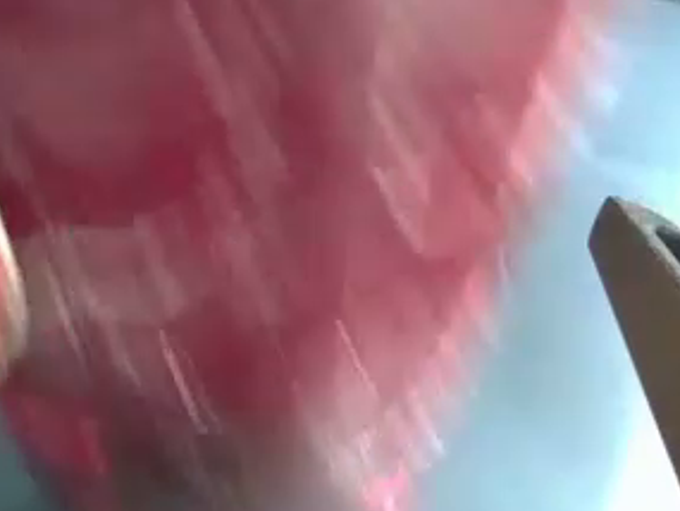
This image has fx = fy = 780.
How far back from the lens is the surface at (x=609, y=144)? 30.6 centimeters
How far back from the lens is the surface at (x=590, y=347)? 24.6 centimeters
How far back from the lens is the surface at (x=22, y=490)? 18.9 centimeters
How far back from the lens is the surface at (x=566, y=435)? 22.5 centimeters
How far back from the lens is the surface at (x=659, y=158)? 30.4 centimeters
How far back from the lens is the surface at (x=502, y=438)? 22.3 centimeters
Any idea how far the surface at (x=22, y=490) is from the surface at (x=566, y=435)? 14.7 centimeters
